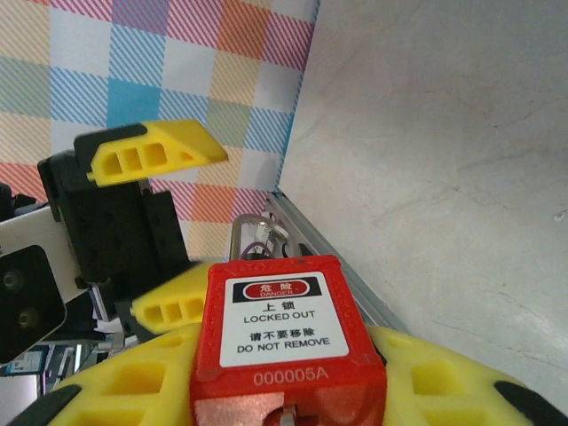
Point (542, 351) has a depth from the camera of 24 cm.
The segment joining point (175, 272) and point (366, 220) has a length of 28 cm.
distance from point (335, 153) to point (330, 281) is roughly 45 cm
The range offset of point (94, 134) beyond point (214, 281) is 7 cm.
Along the camera's viewing axis, point (366, 220) is 44 cm out.
From where the picture was taken, point (175, 272) is about 22 cm away.
The distance between the lens and point (335, 153) is 52 cm.
Point (330, 281) has a depth from the camera of 9 cm.
